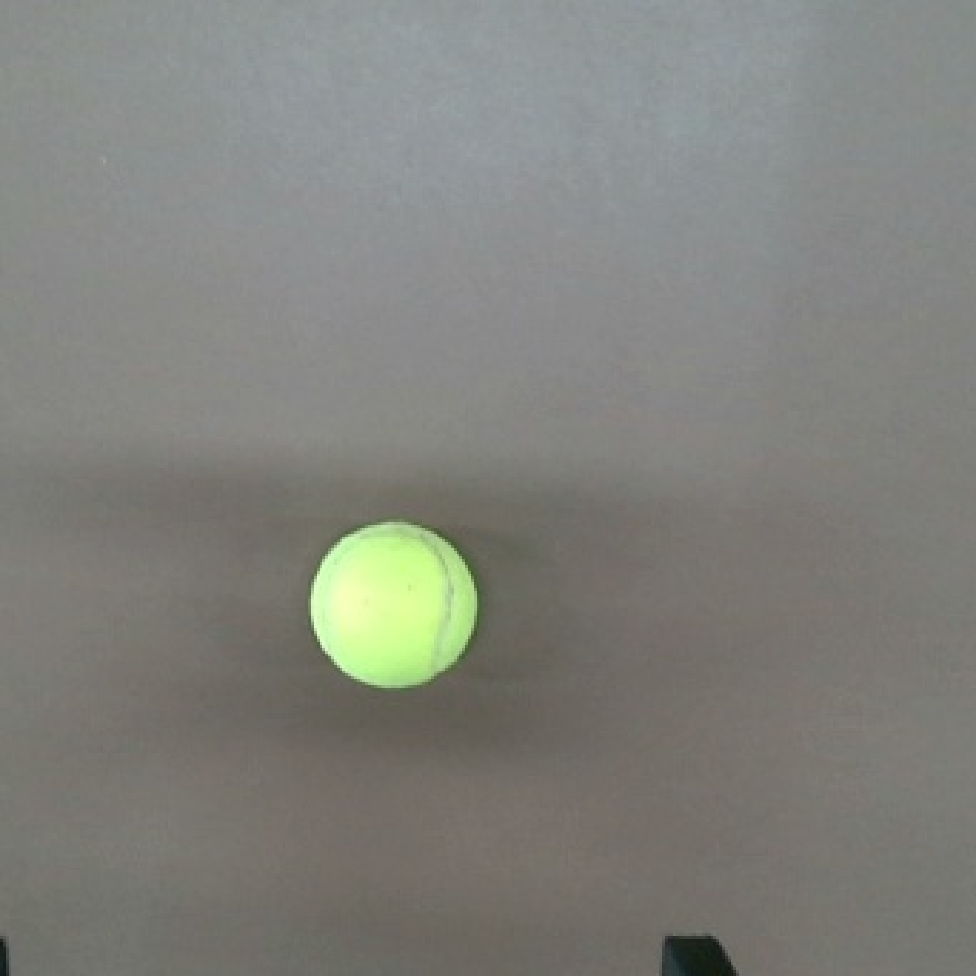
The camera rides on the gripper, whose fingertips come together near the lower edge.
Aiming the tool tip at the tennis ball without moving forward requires 0.3cm right and 1.8cm up.
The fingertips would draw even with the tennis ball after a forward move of 25.8cm.
